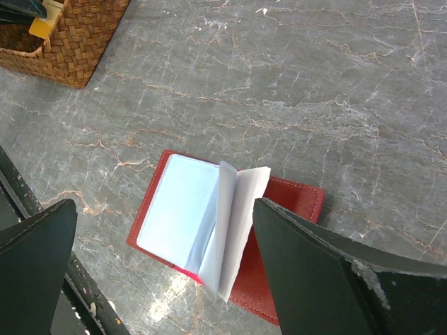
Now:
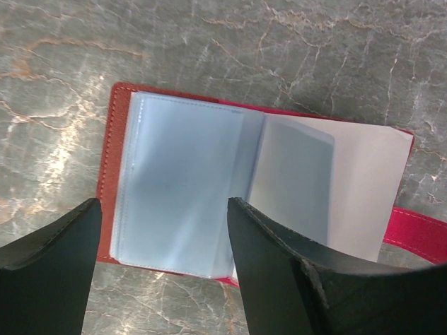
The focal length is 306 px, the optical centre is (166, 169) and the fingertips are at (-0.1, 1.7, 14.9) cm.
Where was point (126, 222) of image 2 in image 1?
[147, 224]
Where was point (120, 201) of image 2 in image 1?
[149, 211]
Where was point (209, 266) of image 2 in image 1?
[184, 261]
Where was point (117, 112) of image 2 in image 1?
[162, 164]
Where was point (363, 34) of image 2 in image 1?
[306, 134]
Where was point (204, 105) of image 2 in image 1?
[200, 162]
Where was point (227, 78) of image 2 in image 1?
[222, 152]
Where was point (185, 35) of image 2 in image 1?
[205, 130]
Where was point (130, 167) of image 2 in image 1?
[158, 192]
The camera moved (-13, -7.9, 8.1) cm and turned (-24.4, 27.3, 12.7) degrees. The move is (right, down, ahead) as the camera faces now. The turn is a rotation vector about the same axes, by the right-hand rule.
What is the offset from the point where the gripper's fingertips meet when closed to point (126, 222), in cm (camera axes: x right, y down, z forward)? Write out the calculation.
In image 1: (147, 224)
Lens distortion: small
Corrected for the turn = (147, 224) rotated by (24.4, -27.3, -12.7) degrees = (-20, 110)
Shift in x = -20 - 126 = -146 px
Pixels from centre = -20 - 166 = -186 px
Depth = (focal length × move right - pixels from centre × move ahead) / shift = (306 × (-13) - (-186) × 8.1) / (-146) = (-3978 - (-1506.6)) / (-146) = -2471.4 / (-146) = 16.9 cm
Right of the camera = (x - centre x) × depth / focal length = (126 - 166) × 16.9 / 306 = -2.2 cm
Down from the camera = (y - centre y) × depth / focal length = (222 - 169) × 16.9 / 306 = 2.9 cm
From the fingertips = (right, down, depth) - fingertips = (-2.2, 2.9, 16.9) - (-0.1, 1.7, 14.9) = (-2.1, 1.2, 2.0) cm
Would closing now pinch that exact spot? no
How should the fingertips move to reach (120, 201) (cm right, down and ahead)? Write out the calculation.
In image 1: (149, 211)
Lens distortion: small
Corrected for the turn = (149, 211) rotated by (24.4, -27.3, -12.7) degrees = (-23, 95)
Shift in x = -23 - 120 = -143 px
Pixels from centre = -23 - 166 = -189 px
Depth = (focal length × move right - pixels from centre × move ahead) / shift = (306 × (-13) - (-189) × 8.1) / (-143) = (-3978 - (-1530.9)) / (-143) = -2447.1 / (-143) = 17.1 cm
Right of the camera = (x - centre x) × depth / focal length = (120 - 166) × 17.1 / 306 = -2.6 cm
Down from the camera = (y - centre y) × depth / focal length = (201 - 169) × 17.1 / 306 = 1.8 cm
From the fingertips = (right, down, depth) - fingertips = (-2.6, 1.8, 17.1) - (-0.1, 1.7, 14.9) = (-2.5, 0.1, 2.2) cm
Would closing now pinch that exact spot? maybe
